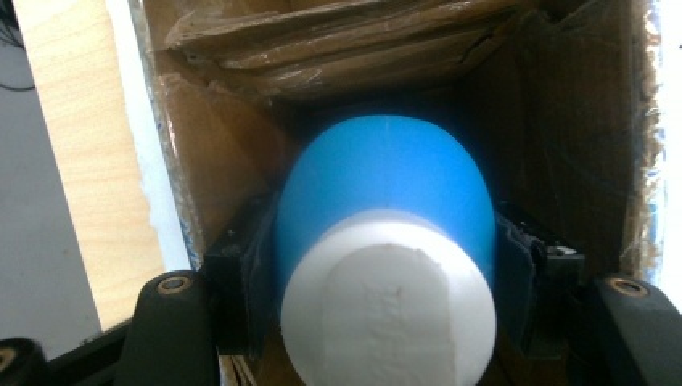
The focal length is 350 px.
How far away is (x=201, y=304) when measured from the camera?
0.066 meters

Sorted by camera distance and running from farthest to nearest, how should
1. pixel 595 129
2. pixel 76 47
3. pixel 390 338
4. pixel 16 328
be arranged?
1. pixel 16 328
2. pixel 76 47
3. pixel 595 129
4. pixel 390 338

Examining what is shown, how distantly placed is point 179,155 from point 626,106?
0.098 meters

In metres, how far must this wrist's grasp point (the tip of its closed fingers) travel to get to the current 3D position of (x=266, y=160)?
0.043

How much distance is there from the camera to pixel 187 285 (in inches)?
2.80

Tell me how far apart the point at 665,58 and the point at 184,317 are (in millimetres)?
102

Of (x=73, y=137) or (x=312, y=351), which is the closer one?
(x=312, y=351)

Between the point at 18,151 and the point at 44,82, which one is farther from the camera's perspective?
the point at 18,151

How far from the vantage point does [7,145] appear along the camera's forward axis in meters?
1.034

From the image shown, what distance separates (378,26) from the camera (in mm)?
98

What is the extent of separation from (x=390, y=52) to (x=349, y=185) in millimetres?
66

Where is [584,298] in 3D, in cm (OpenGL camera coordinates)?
(4.9, -2.1, -6.9)

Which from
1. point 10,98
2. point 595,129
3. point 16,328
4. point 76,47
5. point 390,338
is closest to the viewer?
point 390,338

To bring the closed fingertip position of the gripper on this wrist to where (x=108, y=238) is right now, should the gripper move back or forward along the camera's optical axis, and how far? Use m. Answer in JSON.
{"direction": "forward", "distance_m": 0.177}

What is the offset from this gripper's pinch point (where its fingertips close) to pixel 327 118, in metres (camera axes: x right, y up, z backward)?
(-0.019, 0.056, -0.111)

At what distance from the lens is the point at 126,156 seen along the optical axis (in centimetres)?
27.7

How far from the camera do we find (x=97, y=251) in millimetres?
295

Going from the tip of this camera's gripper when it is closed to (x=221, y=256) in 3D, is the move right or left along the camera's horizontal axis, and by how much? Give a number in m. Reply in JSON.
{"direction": "left", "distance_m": 0.034}

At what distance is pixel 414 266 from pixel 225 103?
7.8cm

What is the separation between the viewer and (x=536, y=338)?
3.03 inches

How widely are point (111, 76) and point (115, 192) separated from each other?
91 mm

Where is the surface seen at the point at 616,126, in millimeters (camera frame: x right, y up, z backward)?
(60, 15, -76)

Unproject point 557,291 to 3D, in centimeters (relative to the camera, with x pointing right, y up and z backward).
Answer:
(4.6, -2.1, -7.4)

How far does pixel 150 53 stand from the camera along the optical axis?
7.9 cm

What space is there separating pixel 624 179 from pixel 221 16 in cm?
11.0

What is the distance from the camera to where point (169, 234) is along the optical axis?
0.887ft

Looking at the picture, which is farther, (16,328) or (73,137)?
(16,328)
